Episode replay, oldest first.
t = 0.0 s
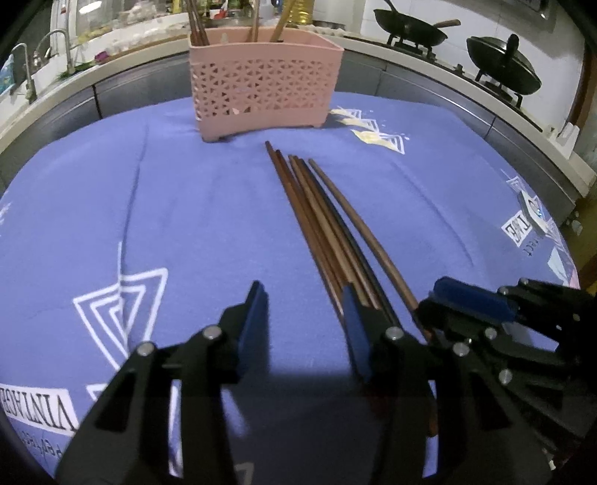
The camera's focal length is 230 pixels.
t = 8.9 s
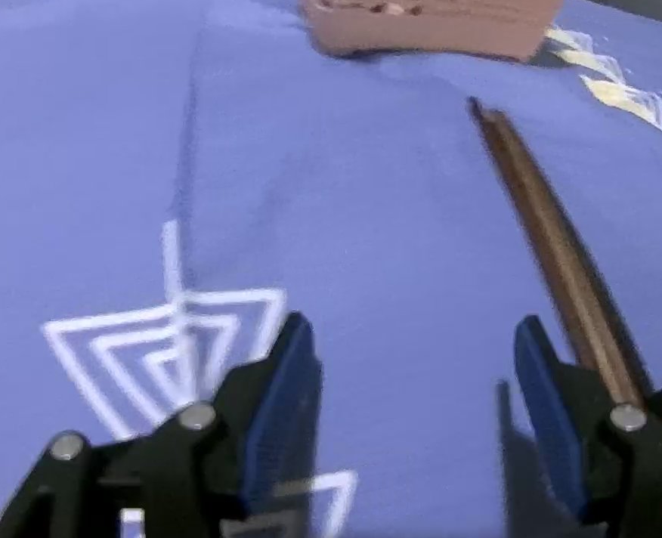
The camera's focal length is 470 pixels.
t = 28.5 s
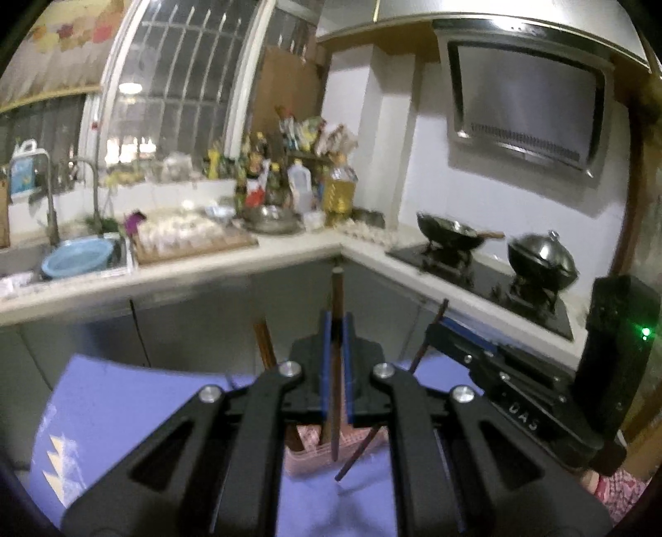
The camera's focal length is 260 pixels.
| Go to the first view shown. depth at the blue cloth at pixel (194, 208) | 15.7 cm |
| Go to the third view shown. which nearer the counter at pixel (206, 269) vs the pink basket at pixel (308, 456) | the pink basket |
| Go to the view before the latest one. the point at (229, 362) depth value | 14.0 cm |
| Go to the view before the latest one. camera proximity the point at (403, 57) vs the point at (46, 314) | the point at (46, 314) |
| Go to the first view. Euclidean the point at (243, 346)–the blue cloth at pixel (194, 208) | 11.8 cm |
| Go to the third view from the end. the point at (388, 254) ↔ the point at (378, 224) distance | 2.7 cm |
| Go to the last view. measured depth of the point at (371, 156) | 130.9 cm |
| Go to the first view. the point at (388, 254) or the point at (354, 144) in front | the point at (388, 254) |
